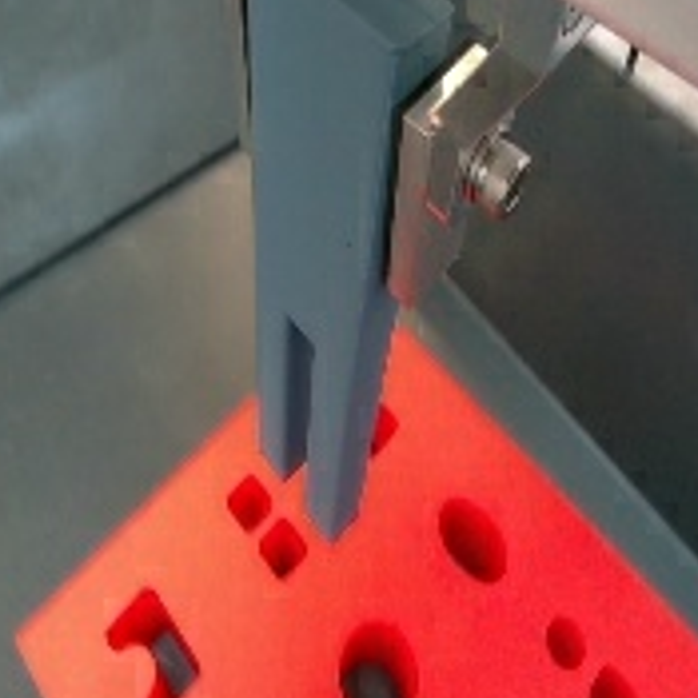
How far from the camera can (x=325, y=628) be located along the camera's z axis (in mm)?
290

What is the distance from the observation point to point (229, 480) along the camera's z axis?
0.319 metres

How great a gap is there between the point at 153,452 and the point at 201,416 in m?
0.033

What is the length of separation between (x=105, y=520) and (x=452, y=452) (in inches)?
7.85

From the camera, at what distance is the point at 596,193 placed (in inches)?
14.00

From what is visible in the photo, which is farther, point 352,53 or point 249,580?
point 249,580

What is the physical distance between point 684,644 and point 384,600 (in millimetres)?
139

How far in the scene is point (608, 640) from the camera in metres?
0.298

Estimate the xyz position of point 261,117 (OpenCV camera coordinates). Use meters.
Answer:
(-0.020, -0.040, 0.139)

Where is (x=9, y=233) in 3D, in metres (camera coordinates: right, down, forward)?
(-0.237, -0.061, 0.418)

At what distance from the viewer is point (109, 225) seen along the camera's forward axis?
455mm

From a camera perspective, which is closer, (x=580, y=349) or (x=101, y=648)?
(x=101, y=648)

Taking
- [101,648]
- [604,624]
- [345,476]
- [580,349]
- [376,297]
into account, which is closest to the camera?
[376,297]

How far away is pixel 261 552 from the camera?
306 millimetres

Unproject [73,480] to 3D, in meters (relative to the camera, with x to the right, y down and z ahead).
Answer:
(-0.164, 0.059, 0.365)

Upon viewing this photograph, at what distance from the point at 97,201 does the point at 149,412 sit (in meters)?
0.139

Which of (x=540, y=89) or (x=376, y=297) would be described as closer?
(x=376, y=297)

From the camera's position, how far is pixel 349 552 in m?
0.307

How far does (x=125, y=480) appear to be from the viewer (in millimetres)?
368

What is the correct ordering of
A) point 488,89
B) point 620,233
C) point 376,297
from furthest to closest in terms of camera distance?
point 620,233, point 376,297, point 488,89

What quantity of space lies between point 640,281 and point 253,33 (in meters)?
0.290

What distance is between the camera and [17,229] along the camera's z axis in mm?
420

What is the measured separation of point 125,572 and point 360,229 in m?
0.220
